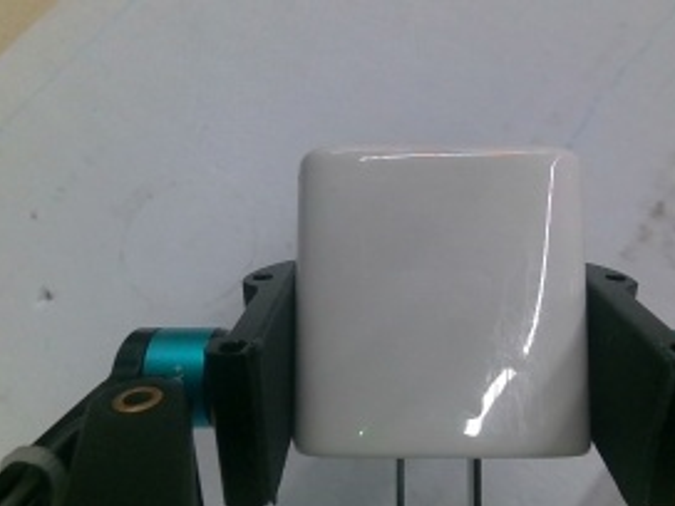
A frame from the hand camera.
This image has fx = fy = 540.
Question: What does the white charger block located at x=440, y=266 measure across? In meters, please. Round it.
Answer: 0.05 m

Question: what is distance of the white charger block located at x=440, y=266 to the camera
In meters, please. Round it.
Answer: 0.09 m

